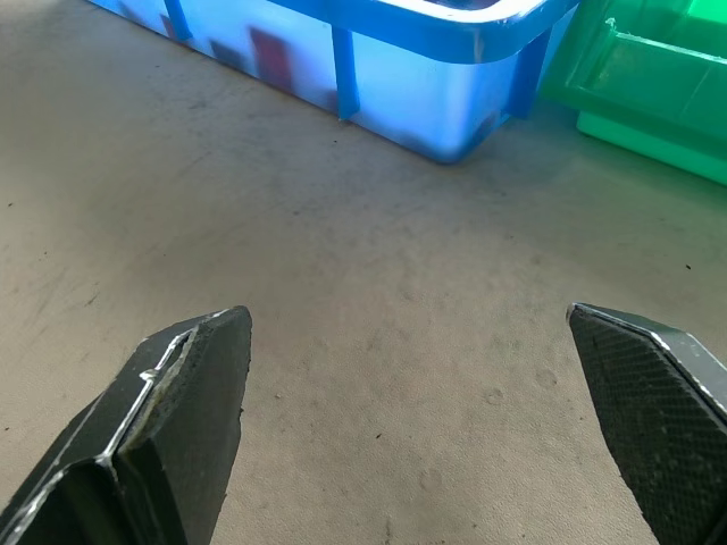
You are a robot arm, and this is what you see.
In this image, the depth of the green bin at pixel (x=659, y=114) is roughly 17.0 cm.
The distance from the camera to the spot at pixel (x=409, y=148) comes out to 20.3 cm.
Of the spot at pixel (x=92, y=286) and the spot at pixel (x=333, y=165), the camera is closer to the spot at pixel (x=92, y=286).
For the spot at pixel (x=578, y=304) versus the spot at pixel (x=629, y=58), the deeper object is the spot at pixel (x=629, y=58).
Taking depth into account, the green bin at pixel (x=659, y=114) and the spot at pixel (x=82, y=173) are 23.8 cm apart.
The spot at pixel (x=708, y=468) is at a depth of 6.1 cm.
